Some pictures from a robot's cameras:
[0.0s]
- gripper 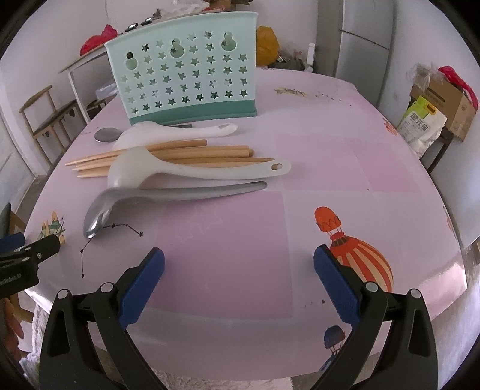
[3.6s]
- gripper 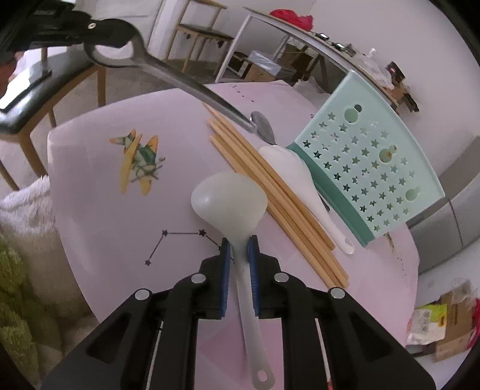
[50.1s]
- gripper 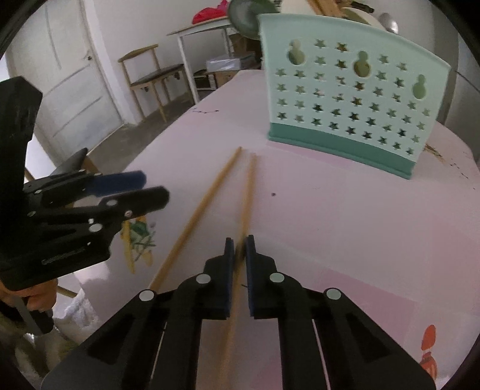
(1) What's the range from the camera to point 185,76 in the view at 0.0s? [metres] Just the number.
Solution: 0.180
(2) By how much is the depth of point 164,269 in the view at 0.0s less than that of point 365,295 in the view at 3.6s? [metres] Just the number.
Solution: 0.062
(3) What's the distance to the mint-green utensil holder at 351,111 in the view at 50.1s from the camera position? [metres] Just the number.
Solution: 0.134
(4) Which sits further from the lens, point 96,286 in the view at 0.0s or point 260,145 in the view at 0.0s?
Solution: point 260,145 in the view at 0.0s
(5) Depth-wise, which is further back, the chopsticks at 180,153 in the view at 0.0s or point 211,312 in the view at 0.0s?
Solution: chopsticks at 180,153 in the view at 0.0s
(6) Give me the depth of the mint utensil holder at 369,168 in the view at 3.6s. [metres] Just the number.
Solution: 0.172
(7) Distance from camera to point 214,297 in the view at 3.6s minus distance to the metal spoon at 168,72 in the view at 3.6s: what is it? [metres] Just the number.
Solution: -0.033
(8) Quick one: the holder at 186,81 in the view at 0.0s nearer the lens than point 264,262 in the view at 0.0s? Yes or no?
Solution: no
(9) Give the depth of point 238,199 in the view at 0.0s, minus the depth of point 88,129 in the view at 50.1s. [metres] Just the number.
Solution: -1.118
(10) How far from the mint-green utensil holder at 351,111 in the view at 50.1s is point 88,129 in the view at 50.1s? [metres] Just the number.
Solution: 2.014
